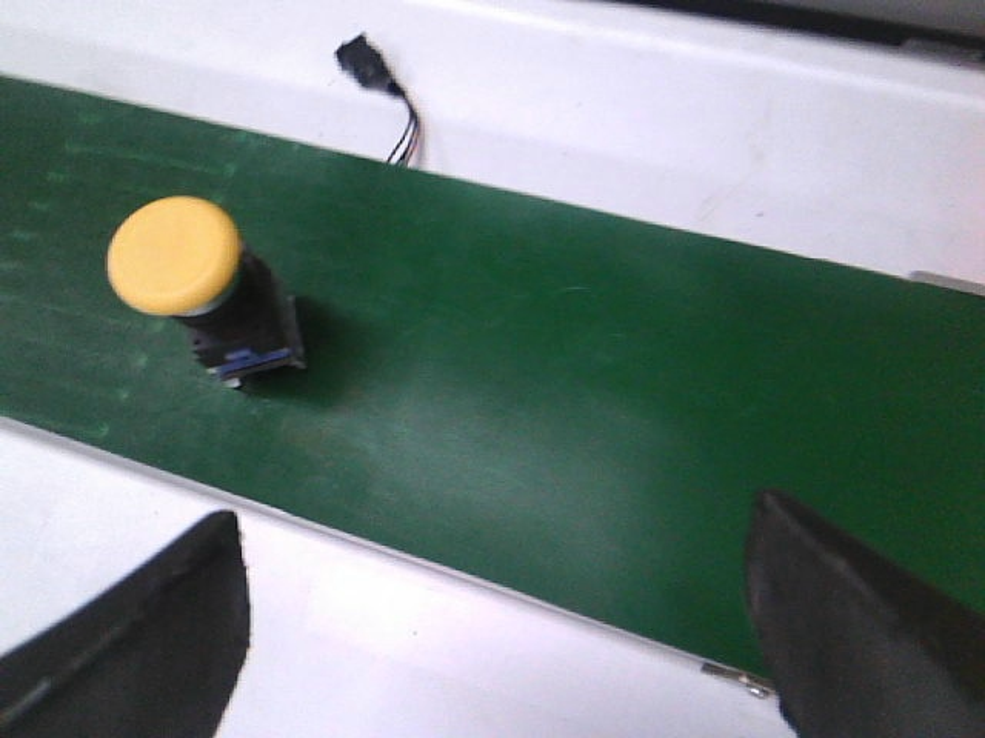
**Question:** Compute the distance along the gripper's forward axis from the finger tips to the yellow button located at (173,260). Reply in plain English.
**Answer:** The along-axis distance from the fingertips to the yellow button located at (173,260) works out to 4.4 in.

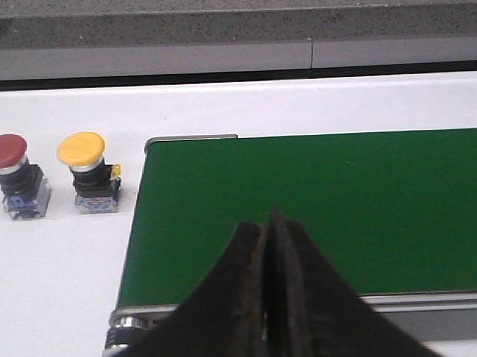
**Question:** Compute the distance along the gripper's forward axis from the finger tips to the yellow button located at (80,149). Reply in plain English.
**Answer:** The along-axis distance from the fingertips to the yellow button located at (80,149) works out to 11.0 in.

